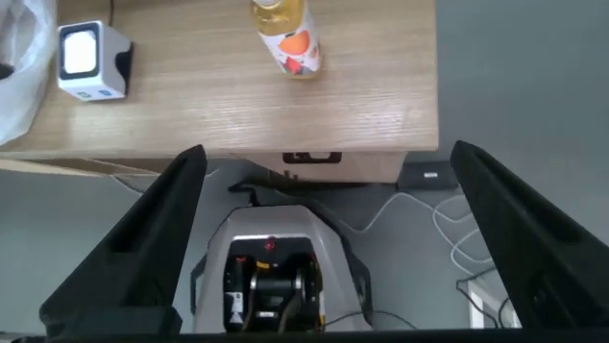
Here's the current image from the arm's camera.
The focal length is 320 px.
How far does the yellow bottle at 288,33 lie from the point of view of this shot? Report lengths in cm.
About 35.4 centimeters.
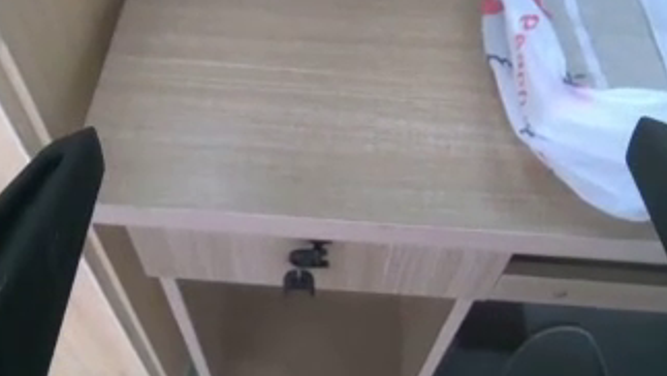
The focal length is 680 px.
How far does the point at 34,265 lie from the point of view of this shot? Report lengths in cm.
About 9.7 centimeters.
